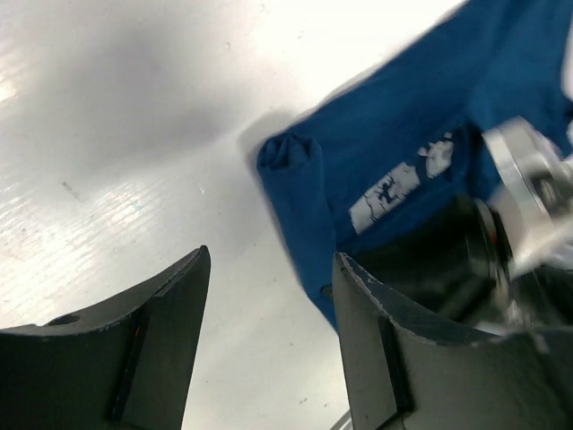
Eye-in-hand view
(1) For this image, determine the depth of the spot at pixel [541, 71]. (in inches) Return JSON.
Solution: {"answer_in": 14.1}
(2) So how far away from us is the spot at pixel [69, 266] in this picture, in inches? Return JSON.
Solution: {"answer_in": 7.6}
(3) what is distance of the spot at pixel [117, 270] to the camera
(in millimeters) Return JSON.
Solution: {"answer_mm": 208}
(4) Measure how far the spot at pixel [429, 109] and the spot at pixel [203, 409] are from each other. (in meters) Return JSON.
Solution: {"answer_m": 0.311}
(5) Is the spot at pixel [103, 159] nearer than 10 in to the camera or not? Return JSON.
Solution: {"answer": true}
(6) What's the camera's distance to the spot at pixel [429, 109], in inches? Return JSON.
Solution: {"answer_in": 11.5}
